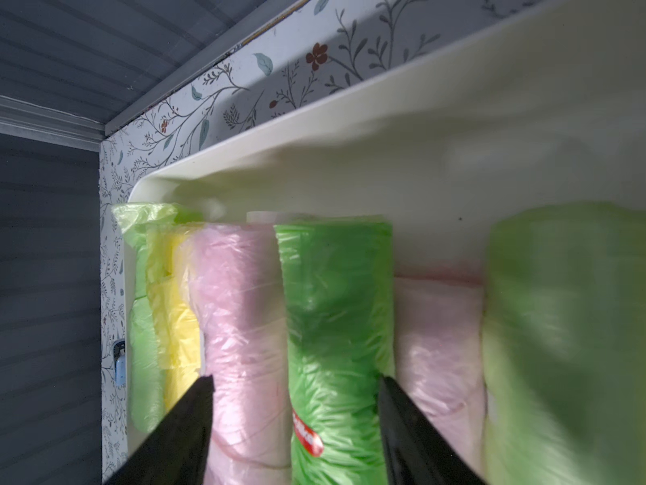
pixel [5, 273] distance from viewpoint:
41 cm
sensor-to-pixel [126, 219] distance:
18 cm
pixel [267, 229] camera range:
11 cm
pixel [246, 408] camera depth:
11 cm
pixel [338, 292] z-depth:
9 cm
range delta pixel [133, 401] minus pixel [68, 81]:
-17 cm
